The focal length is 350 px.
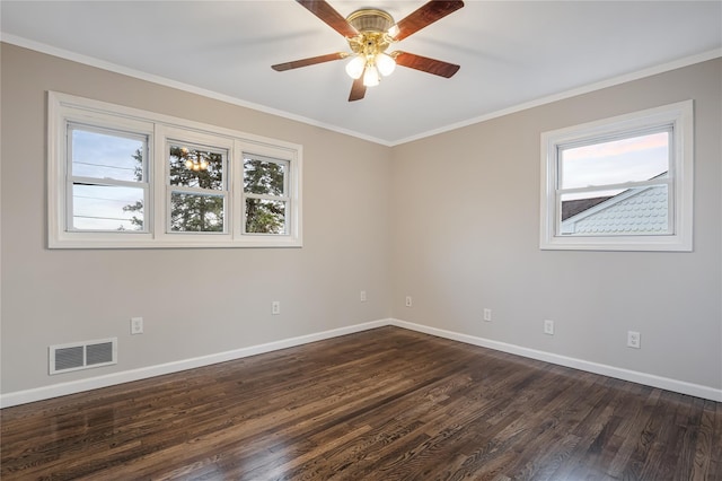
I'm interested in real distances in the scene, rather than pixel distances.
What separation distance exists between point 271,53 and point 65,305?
8.13ft

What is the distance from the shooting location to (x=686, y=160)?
271 centimetres

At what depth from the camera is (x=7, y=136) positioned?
2.45 metres

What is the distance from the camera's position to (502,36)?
242 cm

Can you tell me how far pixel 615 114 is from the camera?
120 inches

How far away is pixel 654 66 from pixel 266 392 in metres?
4.04

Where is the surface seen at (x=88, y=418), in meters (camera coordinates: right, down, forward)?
(-1.79, 1.17, 2.29)

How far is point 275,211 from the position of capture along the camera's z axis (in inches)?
155

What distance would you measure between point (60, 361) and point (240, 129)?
2.48 metres

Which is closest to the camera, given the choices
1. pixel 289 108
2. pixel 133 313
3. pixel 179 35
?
pixel 179 35

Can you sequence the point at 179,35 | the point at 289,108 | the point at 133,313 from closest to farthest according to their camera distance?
1. the point at 179,35
2. the point at 133,313
3. the point at 289,108

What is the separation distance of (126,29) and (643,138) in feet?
13.5

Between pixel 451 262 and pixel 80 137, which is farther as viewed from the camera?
pixel 451 262

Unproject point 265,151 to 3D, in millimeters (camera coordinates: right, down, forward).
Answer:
(-1028, -955, 3750)

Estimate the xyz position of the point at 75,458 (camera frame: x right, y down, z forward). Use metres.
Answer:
(-1.53, 1.17, 1.86)

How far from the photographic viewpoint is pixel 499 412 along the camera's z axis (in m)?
2.41

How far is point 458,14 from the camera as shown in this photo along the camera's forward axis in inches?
85.8

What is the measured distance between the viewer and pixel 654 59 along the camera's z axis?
2.71 meters

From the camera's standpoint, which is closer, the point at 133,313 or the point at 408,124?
the point at 133,313

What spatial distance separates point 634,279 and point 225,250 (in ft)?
12.1

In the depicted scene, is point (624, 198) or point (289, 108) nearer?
point (624, 198)

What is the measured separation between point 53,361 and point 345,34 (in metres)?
3.10

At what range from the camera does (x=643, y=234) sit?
2945 mm
